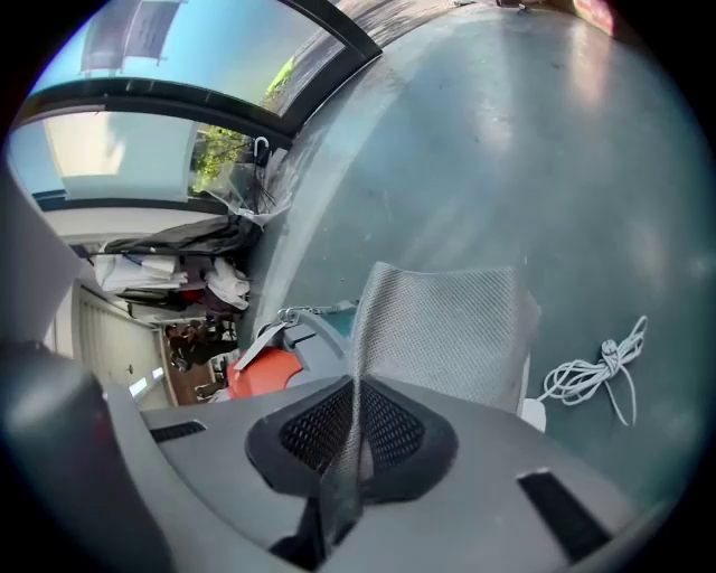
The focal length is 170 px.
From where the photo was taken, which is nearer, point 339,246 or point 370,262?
point 370,262

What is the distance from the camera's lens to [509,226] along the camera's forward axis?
28.7 centimetres

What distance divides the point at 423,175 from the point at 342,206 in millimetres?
312

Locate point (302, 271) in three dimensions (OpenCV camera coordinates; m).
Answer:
(-0.272, -0.107, 0.785)

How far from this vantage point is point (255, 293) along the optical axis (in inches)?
50.30

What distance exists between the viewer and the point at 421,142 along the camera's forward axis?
1.272 ft

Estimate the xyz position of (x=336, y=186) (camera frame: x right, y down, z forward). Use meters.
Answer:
(-0.094, -0.435, 0.615)

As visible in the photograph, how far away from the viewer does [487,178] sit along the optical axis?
0.985 feet

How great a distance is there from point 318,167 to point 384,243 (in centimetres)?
56.4

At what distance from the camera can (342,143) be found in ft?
1.910

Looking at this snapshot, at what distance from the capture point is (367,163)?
51.3cm

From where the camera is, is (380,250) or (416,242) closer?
(416,242)

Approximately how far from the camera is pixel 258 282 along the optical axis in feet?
3.956

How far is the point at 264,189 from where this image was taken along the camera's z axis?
929 millimetres

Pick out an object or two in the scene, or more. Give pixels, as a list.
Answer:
- coiled white cord [599,374]
- mesh bag [448,325]

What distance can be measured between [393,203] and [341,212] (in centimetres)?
21.9

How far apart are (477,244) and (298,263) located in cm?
74.7
